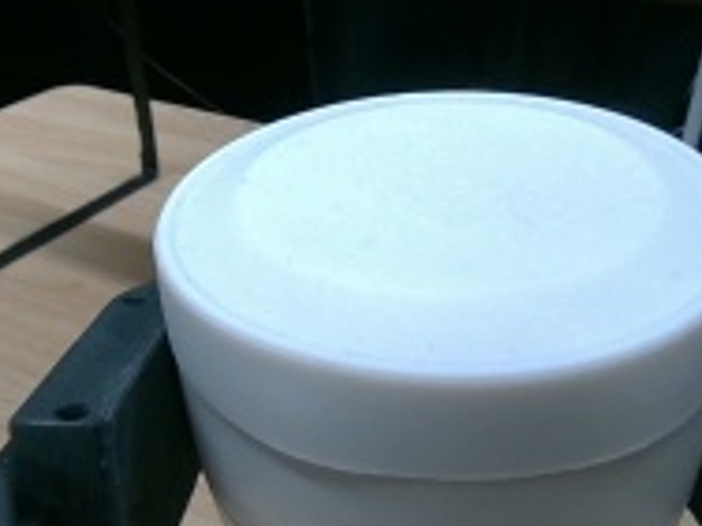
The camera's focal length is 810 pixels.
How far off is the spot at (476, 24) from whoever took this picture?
2.231 meters
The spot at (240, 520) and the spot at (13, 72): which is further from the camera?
The spot at (13, 72)
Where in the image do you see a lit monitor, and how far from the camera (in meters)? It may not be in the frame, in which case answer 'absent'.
absent
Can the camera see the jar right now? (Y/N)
Y
